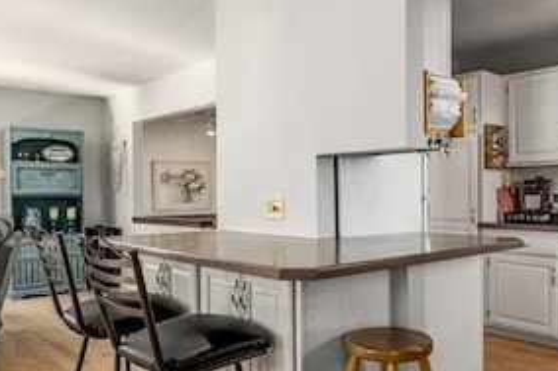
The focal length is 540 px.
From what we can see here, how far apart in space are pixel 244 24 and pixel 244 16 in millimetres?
45

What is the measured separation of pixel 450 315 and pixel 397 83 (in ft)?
3.57

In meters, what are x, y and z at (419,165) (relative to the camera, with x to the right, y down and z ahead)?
(0.76, -0.10, 2.81)

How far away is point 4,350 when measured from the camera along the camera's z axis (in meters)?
4.07

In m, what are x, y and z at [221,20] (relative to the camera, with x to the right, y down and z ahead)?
(-0.33, -0.99, 3.33)

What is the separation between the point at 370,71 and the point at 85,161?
537 cm

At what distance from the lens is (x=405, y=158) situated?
2.77 m

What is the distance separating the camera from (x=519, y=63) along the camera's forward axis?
177 inches

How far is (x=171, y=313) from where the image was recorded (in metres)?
2.49

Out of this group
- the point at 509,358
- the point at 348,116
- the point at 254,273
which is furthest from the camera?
the point at 509,358

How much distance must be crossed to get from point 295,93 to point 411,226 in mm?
917

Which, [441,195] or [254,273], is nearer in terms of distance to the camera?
[254,273]

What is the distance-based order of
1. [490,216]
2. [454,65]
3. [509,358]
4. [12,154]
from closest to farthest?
1. [509,358]
2. [490,216]
3. [454,65]
4. [12,154]

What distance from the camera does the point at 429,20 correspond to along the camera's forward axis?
2.63 meters

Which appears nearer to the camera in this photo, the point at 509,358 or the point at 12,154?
the point at 509,358

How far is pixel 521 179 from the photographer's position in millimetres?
4346

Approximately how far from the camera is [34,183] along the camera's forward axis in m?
6.36

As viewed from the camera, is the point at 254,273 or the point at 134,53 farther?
the point at 134,53

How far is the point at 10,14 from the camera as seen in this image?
3.89 metres

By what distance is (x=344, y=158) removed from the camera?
8.65 ft

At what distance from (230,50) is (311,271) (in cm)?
196

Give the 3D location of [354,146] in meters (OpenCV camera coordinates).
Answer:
(0.35, -0.17, 2.39)

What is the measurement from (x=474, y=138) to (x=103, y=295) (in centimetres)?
305
